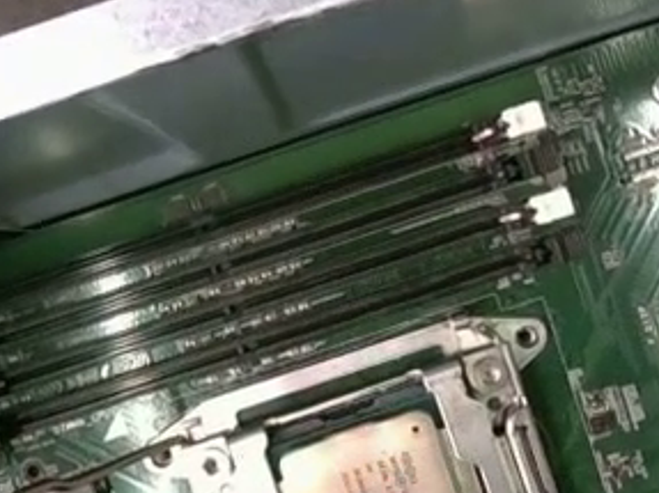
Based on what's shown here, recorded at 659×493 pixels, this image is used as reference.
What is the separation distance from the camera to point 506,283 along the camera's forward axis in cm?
22.1

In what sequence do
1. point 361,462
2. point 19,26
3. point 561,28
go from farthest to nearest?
point 361,462, point 561,28, point 19,26

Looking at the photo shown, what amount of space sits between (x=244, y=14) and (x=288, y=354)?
15.4cm

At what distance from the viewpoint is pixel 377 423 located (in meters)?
0.215

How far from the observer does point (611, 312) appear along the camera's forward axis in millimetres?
221

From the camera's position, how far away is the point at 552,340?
22.2 cm

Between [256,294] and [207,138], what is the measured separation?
4.9 cm

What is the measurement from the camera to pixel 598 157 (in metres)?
0.221

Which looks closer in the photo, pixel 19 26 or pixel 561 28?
pixel 19 26

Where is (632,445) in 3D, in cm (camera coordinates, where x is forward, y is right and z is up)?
(22.1, 7.4, -4.9)

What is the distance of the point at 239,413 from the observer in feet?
0.728

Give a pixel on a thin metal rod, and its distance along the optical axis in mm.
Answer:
[95, 473], 192 mm

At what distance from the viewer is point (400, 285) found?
0.723 feet

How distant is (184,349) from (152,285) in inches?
0.69

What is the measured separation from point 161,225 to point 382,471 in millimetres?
79

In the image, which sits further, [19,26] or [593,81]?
[593,81]

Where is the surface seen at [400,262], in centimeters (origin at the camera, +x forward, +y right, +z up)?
(22.0, 1.7, -0.4)

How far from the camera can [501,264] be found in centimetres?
21.9
